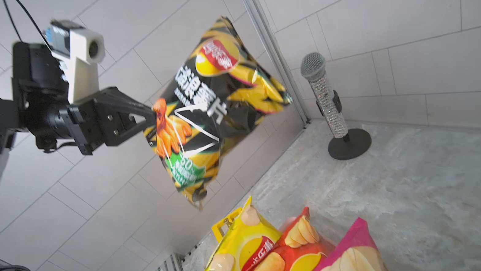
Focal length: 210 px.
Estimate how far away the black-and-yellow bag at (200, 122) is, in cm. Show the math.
Actual size ≈ 17.5 cm
Edge pixels: (164, 165), (254, 59)
Size in the image = √((254 − 164)² + (165 − 59)²) = 139 px
Depth = focal length × actual size ÷ size in the image = 210 × 17.5 ÷ 139 = 26.4 cm
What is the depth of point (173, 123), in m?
0.269
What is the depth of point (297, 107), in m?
0.822
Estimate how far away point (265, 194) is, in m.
0.705
